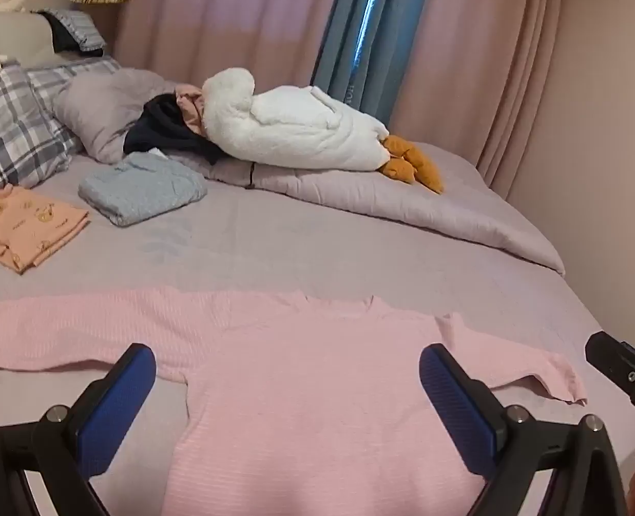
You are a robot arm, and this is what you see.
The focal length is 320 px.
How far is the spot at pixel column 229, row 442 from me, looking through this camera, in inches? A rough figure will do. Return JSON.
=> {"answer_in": 10}
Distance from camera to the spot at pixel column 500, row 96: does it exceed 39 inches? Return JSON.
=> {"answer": true}
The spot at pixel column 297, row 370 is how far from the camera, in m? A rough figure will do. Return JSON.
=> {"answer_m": 0.35}
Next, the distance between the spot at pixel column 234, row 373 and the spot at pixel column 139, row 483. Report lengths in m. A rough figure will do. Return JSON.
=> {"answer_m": 0.16}
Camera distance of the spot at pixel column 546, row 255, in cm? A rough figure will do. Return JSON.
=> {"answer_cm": 88}
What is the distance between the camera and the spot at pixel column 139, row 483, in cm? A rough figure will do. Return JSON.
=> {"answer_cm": 19}
